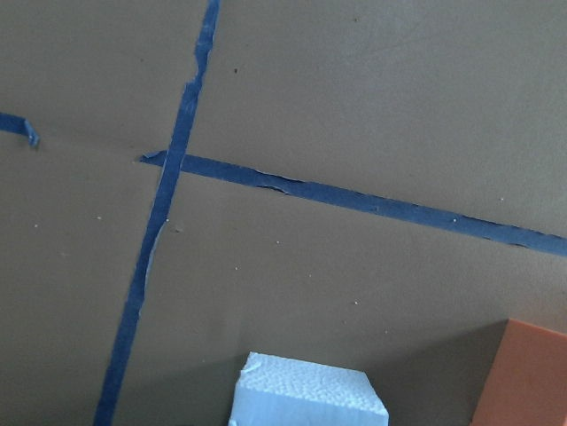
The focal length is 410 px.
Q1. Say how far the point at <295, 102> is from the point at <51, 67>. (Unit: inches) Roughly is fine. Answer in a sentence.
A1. distance from the point at <295, 102> to the point at <51, 67> is roughly 6 inches

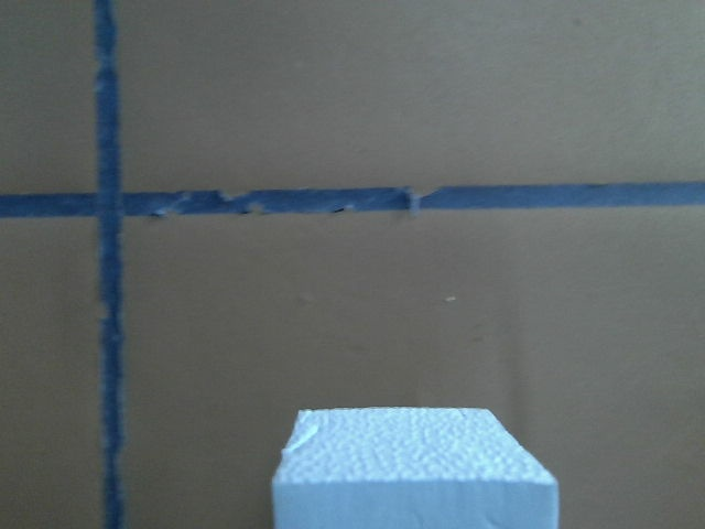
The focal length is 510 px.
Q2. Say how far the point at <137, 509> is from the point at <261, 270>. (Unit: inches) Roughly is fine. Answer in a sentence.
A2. distance from the point at <137, 509> to the point at <261, 270> is roughly 5 inches

